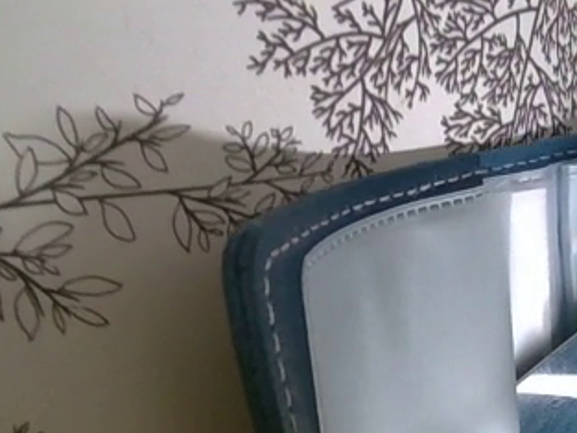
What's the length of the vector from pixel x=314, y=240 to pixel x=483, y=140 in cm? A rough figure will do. 4 cm
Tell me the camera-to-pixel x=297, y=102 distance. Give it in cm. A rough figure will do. 9 cm
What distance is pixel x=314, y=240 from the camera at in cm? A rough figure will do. 8 cm
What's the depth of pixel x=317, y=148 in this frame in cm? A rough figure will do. 10 cm
